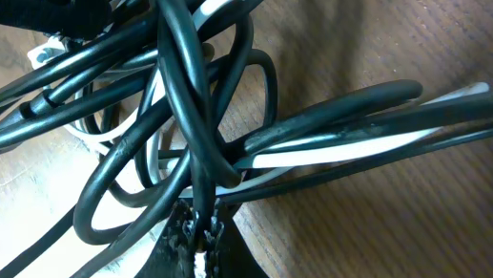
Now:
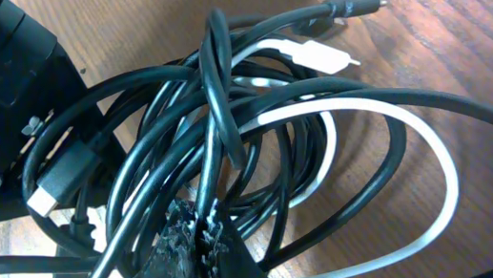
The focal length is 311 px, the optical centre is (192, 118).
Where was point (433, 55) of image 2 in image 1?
out of view
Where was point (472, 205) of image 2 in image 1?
[484, 37]
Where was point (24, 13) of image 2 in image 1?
moved
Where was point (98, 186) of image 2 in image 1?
moved
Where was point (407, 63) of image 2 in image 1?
out of view
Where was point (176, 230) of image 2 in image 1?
on the gripper
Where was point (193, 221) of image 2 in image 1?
on the gripper
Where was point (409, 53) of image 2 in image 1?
out of view
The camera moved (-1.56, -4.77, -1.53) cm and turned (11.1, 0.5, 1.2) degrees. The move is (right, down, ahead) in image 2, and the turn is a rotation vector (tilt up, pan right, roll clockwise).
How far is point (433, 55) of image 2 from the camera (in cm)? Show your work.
Same point in image 1: out of view, so can't triangulate
Estimated depth ≈ 15.5 cm
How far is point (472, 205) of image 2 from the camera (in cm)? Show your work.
Same point in image 1: (484, 37)
Lens distortion: small
Without the rotation = (484, 37) rotated by (-11.1, -0.5, -1.2) degrees = (469, 94)
Disparity in y = 94 - 205 = -111 px
Pixels from centre = 94 - 118 = -24 px
Depth = (focal length · move down - pixels from centre · move ahead) / disparity = (311 · (-4.77) - (-24) · (-1.53)) / (-111) = (-1483.47 - 36.72) / (-111) = -1520.19 / (-111) = 13.7 cm
